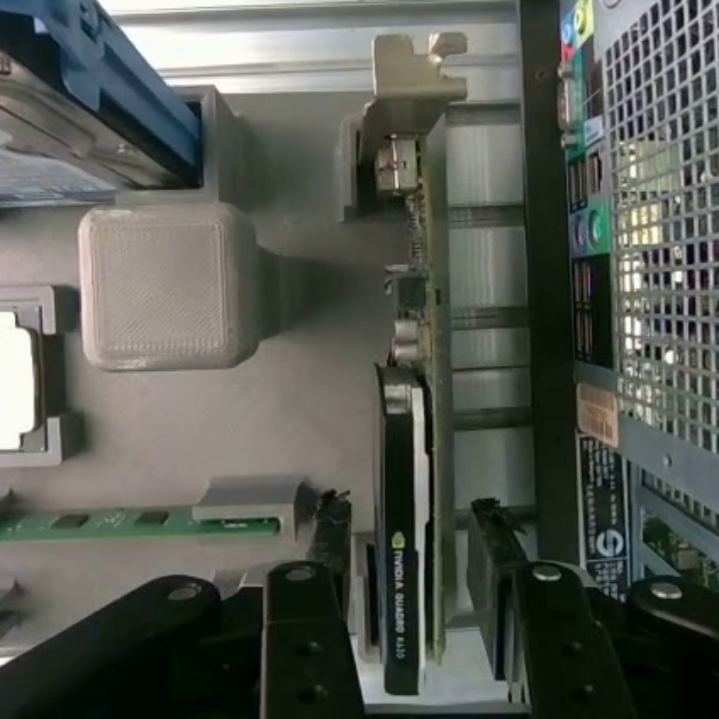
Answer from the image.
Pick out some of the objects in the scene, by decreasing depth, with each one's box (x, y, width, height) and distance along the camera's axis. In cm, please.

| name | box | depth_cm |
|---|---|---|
| gray plastic block | [192, 475, 123, 68] | 23.8 |
| gray plastic block | [200, 86, 46, 119] | 22.4 |
| gray plastic block | [334, 112, 29, 110] | 21.8 |
| gray plastic block | [114, 190, 101, 17] | 21.0 |
| gray plastic block | [78, 193, 185, 178] | 11.3 |

